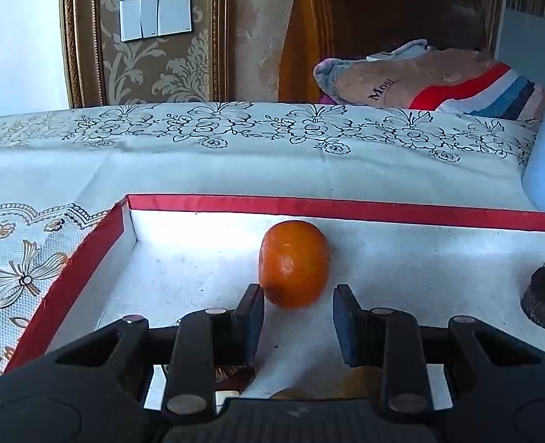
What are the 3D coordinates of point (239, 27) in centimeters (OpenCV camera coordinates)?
(-9.9, -53.2, 94.1)

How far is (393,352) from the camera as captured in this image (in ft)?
0.262

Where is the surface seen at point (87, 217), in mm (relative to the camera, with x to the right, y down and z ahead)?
(-141, -2, 264)

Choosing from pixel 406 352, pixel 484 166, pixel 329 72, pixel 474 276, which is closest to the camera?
pixel 406 352

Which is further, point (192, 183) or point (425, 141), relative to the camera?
point (425, 141)

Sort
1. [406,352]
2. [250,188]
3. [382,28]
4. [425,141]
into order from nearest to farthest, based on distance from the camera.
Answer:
[406,352], [250,188], [425,141], [382,28]

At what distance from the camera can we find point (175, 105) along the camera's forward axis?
0.465 metres

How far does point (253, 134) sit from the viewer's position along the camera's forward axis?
39.3 cm

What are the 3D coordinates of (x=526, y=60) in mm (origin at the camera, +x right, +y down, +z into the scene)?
(2315, -1465, 2645)

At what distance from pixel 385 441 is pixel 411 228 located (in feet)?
0.621

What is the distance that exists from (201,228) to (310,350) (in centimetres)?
10.0

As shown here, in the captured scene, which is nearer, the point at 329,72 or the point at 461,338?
the point at 461,338

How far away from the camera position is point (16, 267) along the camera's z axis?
0.698 ft

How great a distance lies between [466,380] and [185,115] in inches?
16.87

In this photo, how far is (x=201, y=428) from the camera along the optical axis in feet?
0.184

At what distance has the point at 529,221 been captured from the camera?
0.718ft

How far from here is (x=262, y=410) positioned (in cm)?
6.0

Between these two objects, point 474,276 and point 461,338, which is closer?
point 461,338

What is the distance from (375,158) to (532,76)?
3474 mm

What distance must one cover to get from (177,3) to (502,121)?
71.2 centimetres

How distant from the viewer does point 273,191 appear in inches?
11.77

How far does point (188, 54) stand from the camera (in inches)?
32.49

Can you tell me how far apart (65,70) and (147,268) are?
24.96 inches
